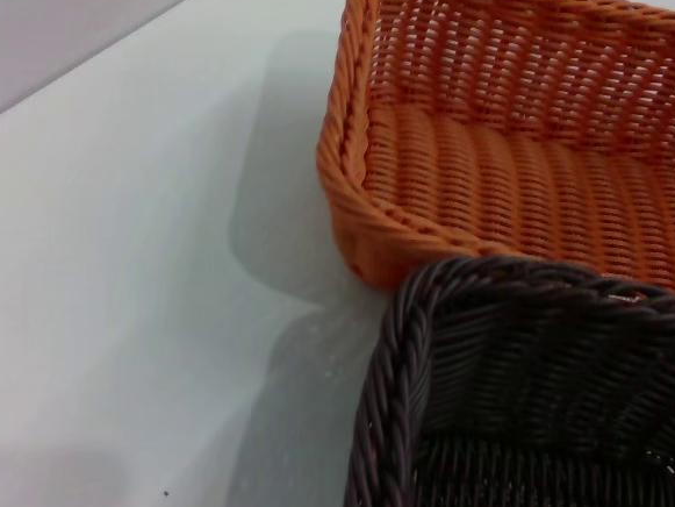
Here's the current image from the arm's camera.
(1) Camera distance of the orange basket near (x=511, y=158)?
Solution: 43.6cm from the camera.
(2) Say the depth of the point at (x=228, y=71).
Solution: I'd estimate 45.6cm.
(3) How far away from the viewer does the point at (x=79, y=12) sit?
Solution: Roughly 42.2cm.
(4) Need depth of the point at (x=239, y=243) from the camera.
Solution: Estimated at 37.9cm.
